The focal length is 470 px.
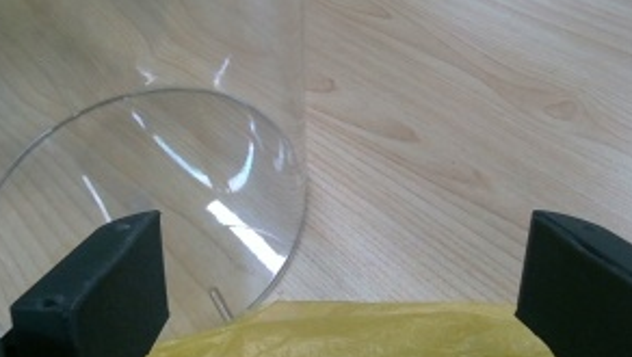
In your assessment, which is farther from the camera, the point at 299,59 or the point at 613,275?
the point at 299,59

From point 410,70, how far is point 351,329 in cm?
14.0

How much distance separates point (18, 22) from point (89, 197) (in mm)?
163

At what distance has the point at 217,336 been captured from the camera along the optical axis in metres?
0.156

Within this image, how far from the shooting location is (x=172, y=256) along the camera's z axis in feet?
0.597

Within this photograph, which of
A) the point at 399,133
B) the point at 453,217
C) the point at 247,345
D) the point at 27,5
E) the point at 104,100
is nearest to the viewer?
the point at 247,345

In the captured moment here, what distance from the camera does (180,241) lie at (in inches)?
7.31

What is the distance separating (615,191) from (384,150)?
0.093m

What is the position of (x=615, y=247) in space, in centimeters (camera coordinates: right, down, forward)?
(5.0, 1.2, 7.9)

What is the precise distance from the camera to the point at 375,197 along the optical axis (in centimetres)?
19.3

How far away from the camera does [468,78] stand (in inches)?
9.19

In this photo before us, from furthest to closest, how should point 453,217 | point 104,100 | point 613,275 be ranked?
point 104,100 → point 453,217 → point 613,275

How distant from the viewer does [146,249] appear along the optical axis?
8.6 centimetres

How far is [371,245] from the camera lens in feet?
0.589

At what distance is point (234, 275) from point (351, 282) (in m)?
0.044

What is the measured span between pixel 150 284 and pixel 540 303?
0.245 feet

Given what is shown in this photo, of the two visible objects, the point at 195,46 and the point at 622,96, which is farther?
the point at 195,46

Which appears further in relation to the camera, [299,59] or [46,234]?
[299,59]

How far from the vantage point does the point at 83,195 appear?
203 millimetres

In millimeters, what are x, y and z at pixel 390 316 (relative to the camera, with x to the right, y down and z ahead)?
(25, 47, 156)

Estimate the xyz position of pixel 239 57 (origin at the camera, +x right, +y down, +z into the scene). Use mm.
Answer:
(-41, -64, 255)

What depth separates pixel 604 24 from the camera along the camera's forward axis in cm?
25.3

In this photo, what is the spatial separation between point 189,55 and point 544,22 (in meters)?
0.190
